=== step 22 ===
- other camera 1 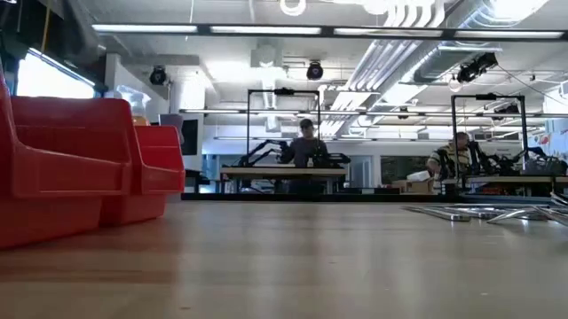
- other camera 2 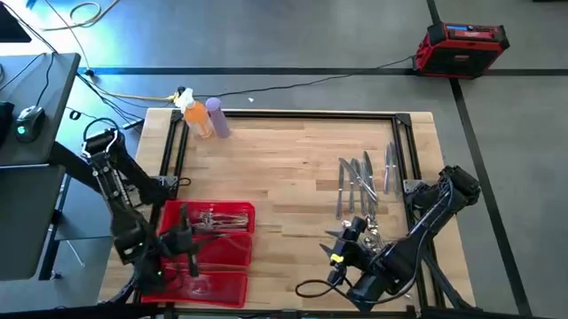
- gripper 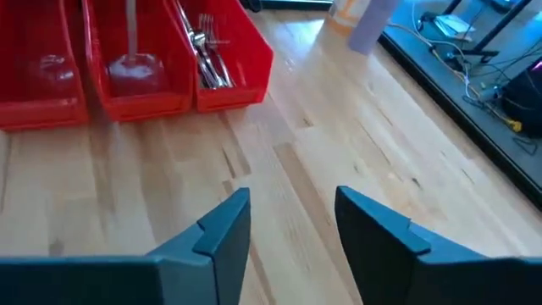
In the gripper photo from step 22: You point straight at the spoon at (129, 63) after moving 22.3 cm to the left and 3.9 cm up.
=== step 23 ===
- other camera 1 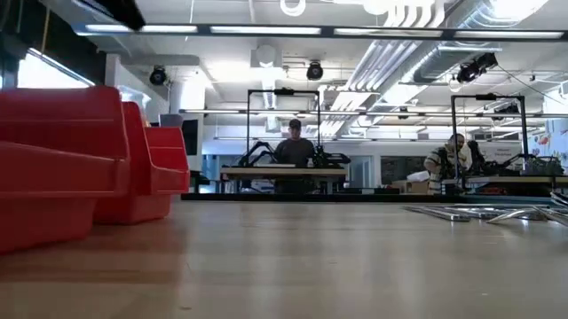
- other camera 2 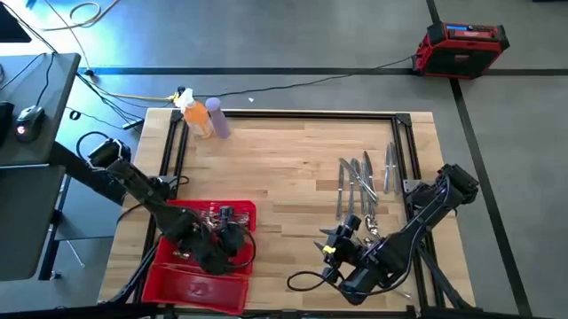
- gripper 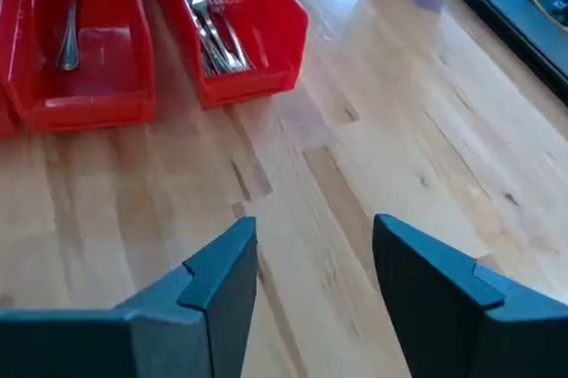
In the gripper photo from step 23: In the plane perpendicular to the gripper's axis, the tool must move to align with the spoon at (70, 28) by 22.6 cm to the left and 5.7 cm up.
